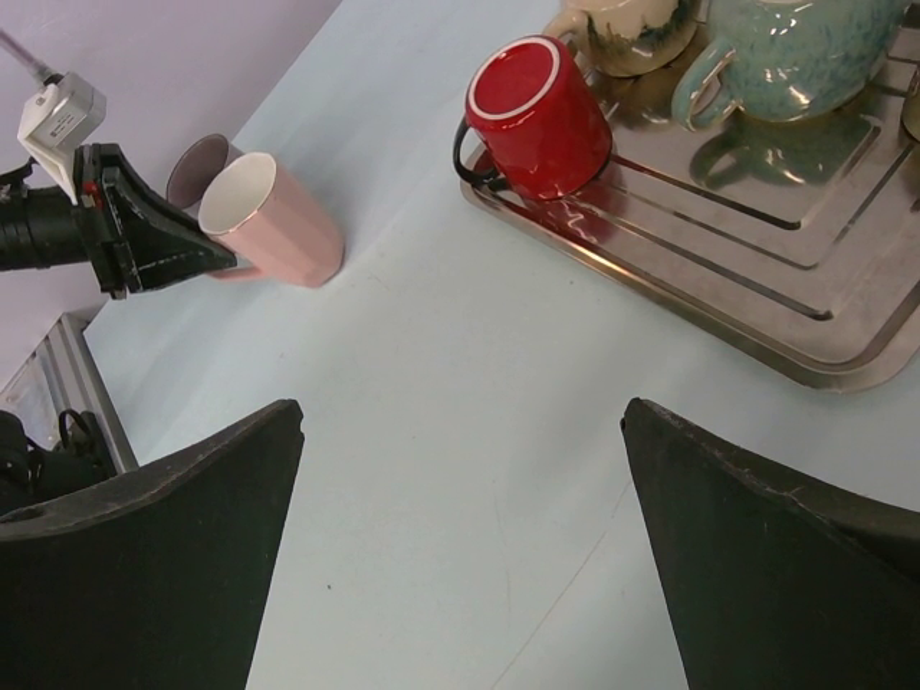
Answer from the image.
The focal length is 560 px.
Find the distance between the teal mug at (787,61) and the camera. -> around 31.8 centimetres
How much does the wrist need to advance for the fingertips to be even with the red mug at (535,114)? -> around 27.6 centimetres
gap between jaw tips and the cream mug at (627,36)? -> around 36.7 centimetres
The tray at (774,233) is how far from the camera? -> around 35.0 centimetres
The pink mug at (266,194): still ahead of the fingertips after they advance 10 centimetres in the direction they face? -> yes
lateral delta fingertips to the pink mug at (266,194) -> 15.9 centimetres to the left
